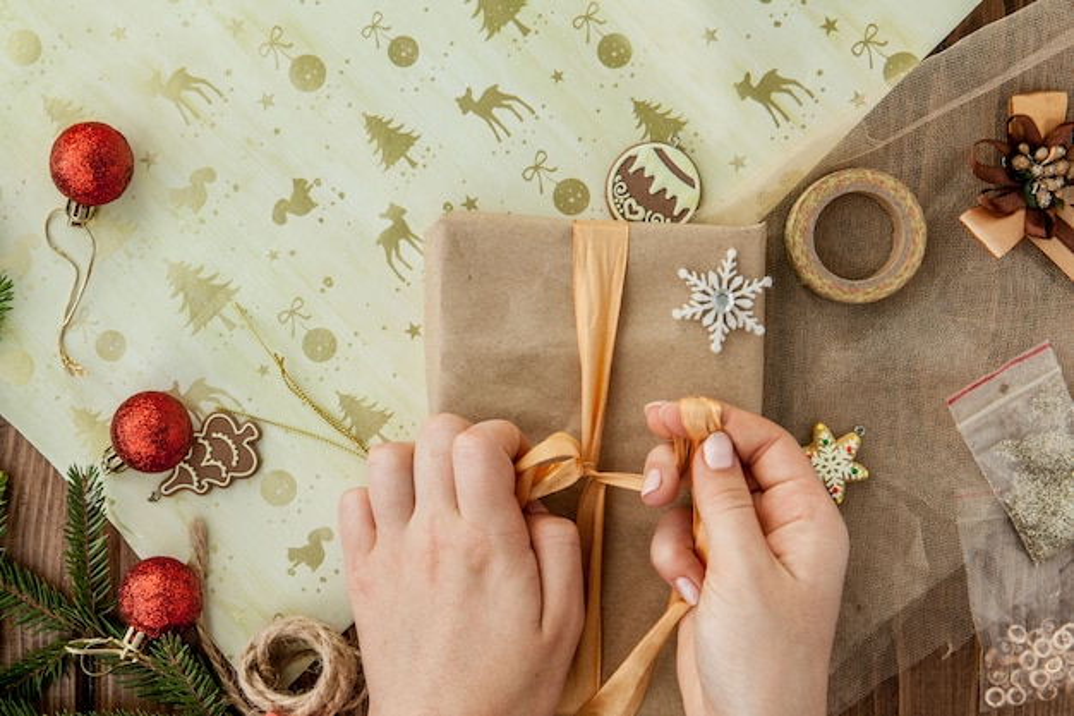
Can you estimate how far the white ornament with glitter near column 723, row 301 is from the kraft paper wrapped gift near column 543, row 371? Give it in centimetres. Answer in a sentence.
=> As the crow flies, the kraft paper wrapped gift near column 543, row 371 to the white ornament with glitter near column 723, row 301 is 7.9 centimeters.
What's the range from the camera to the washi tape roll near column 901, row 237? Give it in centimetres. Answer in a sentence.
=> The washi tape roll near column 901, row 237 is at a depth of 64.9 centimeters.
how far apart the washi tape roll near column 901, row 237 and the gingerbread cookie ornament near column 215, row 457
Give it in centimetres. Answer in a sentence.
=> Between the washi tape roll near column 901, row 237 and the gingerbread cookie ornament near column 215, row 457, the distance is 30.6 centimeters.
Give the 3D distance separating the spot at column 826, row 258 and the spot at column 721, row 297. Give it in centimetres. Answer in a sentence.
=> Taking depth into account, the spot at column 826, row 258 and the spot at column 721, row 297 are 6.3 centimeters apart.
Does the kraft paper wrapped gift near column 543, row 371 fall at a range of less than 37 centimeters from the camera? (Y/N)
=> N.
